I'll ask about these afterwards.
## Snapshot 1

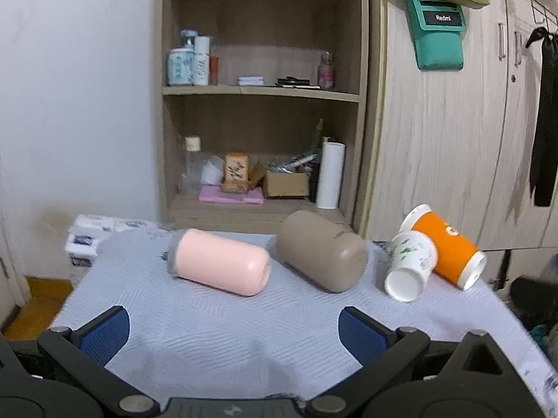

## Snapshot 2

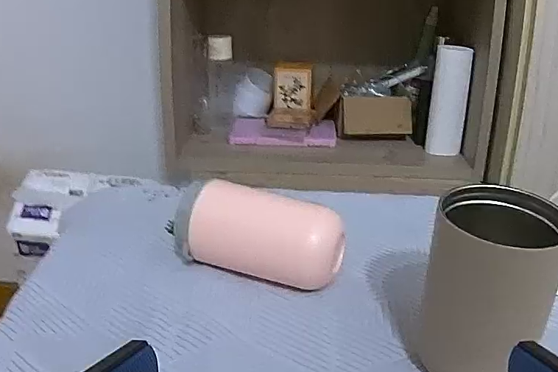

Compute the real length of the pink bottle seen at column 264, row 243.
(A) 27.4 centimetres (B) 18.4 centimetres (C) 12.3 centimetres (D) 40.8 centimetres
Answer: (C)
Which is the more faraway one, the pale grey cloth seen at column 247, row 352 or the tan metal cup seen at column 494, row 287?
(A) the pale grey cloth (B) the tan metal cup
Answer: (A)
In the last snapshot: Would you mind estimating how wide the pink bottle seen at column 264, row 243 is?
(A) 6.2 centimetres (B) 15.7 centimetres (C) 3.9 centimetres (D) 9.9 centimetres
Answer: (A)
